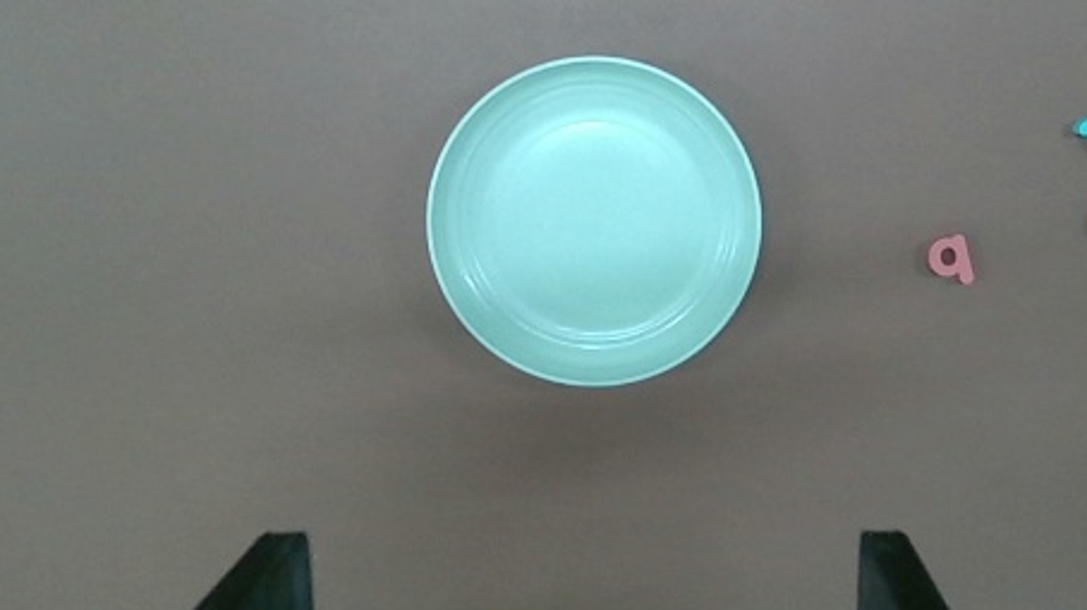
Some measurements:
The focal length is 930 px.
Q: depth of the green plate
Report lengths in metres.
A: It's roughly 0.569m from the lens.
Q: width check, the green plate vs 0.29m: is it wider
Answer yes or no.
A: no
